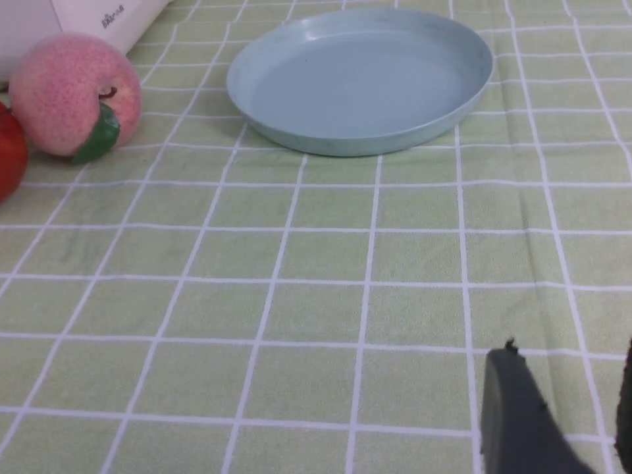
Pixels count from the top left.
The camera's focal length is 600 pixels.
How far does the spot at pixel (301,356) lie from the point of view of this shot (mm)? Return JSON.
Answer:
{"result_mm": 269}
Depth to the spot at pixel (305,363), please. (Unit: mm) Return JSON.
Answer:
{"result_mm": 266}
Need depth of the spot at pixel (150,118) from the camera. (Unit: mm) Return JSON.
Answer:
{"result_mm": 440}
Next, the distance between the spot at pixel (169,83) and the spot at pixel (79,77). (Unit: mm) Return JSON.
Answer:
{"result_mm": 122}
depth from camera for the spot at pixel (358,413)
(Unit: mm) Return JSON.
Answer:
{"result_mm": 244}
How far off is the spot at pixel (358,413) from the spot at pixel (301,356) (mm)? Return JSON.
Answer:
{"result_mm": 39}
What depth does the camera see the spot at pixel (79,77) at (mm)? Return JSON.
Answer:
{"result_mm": 362}
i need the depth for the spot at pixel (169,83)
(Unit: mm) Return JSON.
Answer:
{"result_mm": 479}
